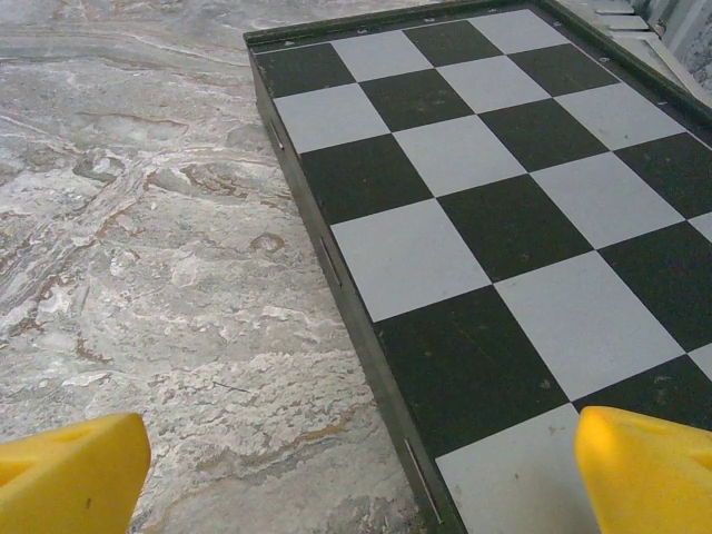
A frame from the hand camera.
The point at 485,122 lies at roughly 0.18 metres from the camera.
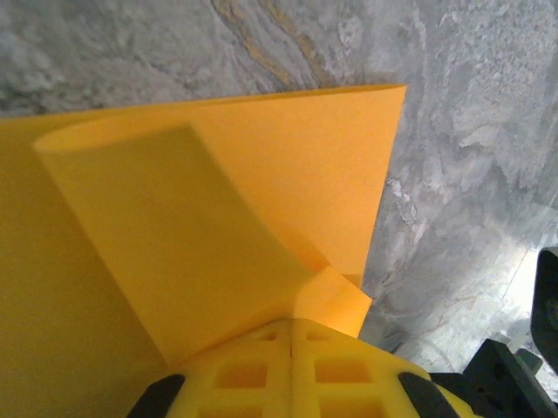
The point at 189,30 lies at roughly 0.05 metres from the camera.
